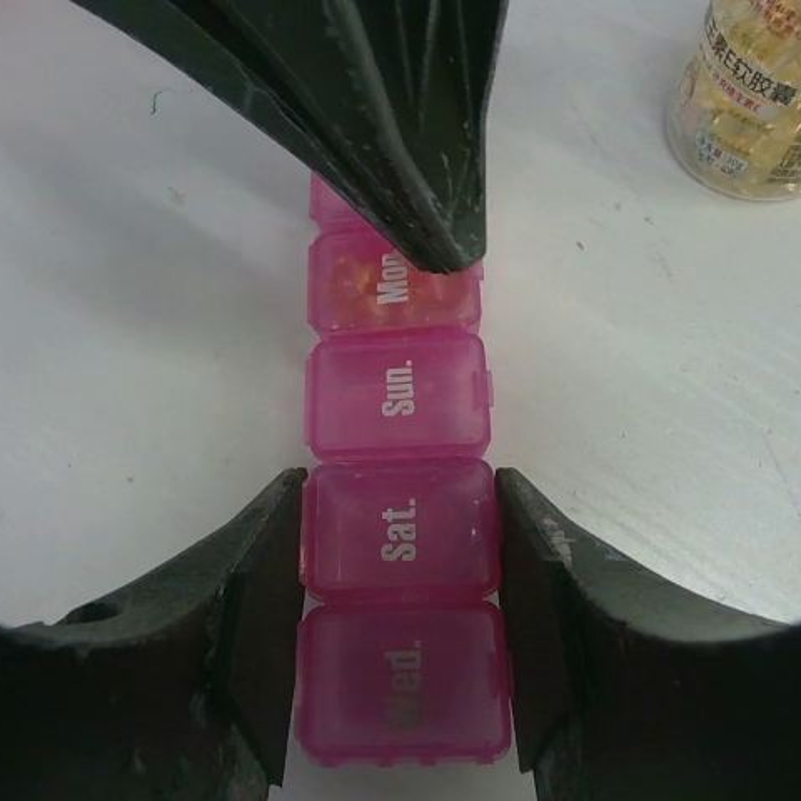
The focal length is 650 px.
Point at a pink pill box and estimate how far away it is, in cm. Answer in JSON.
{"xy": [399, 685], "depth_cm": 12.0}
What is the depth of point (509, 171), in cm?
18.6
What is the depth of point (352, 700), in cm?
12.0
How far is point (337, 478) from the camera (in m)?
0.135
